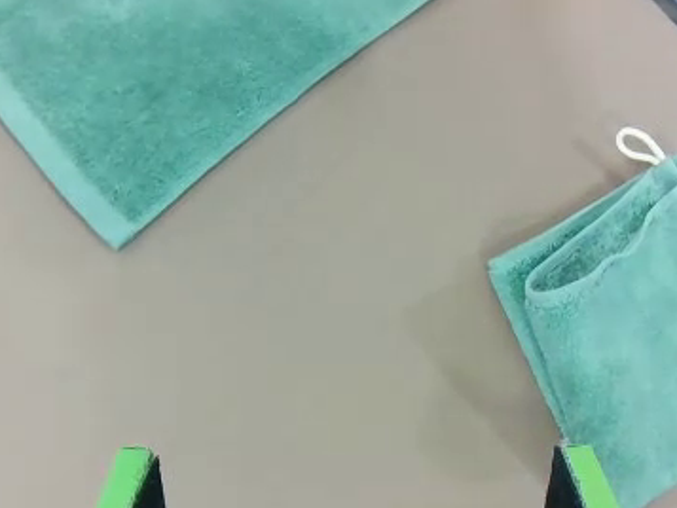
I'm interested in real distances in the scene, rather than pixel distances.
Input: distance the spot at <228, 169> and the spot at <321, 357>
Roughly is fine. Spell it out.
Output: thirteen centimetres
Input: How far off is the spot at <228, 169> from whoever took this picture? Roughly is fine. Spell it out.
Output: forty-one centimetres
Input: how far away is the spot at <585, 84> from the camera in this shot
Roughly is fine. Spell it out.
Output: forty-four centimetres
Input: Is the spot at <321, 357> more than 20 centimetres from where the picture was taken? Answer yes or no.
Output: yes
